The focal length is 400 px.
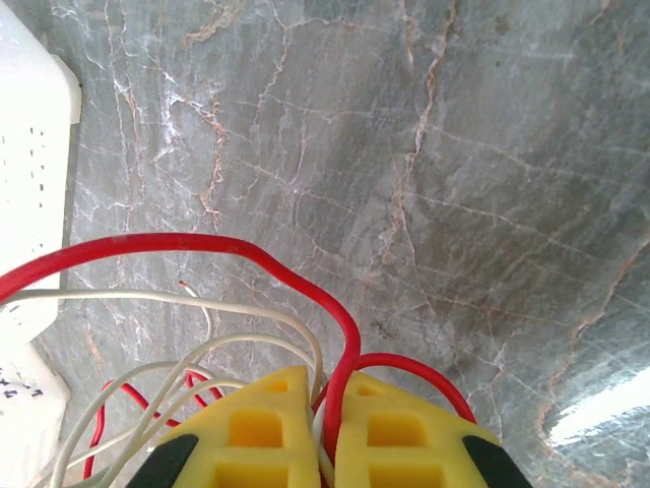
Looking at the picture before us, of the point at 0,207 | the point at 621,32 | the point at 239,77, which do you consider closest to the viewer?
the point at 621,32

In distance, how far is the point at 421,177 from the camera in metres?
0.093

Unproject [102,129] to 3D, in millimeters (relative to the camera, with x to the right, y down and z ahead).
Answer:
(-96, -47, 166)

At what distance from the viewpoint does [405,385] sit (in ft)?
0.390

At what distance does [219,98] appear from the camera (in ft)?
0.398

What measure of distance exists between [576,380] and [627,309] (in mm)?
21

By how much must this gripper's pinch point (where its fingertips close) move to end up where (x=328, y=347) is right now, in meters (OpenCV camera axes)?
(-0.001, 0.000, 0.038)

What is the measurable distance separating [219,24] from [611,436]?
14.3 cm

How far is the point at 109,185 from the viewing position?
0.179 metres

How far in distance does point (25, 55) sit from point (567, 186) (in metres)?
0.180

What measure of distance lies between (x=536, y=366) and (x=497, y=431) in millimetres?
25

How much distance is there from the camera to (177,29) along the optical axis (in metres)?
0.122

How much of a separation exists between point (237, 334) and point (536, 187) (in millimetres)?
110

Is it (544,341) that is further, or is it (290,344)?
(290,344)

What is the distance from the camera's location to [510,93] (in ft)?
0.251

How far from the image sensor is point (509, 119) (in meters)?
0.078

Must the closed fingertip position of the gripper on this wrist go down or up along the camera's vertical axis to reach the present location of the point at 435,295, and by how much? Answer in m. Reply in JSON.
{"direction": "up", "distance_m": 0.021}

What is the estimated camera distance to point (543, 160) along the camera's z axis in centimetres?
7.7

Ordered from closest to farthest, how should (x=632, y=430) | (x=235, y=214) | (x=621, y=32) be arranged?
1. (x=621, y=32)
2. (x=632, y=430)
3. (x=235, y=214)

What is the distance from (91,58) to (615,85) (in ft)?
0.560

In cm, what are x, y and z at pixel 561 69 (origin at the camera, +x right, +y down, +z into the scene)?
(4.2, -3.1, 7.1)

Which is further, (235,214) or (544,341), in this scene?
(235,214)

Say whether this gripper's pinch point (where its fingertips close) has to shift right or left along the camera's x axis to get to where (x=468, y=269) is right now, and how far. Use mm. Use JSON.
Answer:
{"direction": "right", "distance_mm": 33}

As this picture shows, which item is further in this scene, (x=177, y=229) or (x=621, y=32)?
(x=177, y=229)

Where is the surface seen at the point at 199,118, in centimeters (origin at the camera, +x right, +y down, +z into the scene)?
(-4.2, -4.0, 12.9)

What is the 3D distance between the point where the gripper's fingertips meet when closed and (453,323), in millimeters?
35

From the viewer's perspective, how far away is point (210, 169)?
135mm
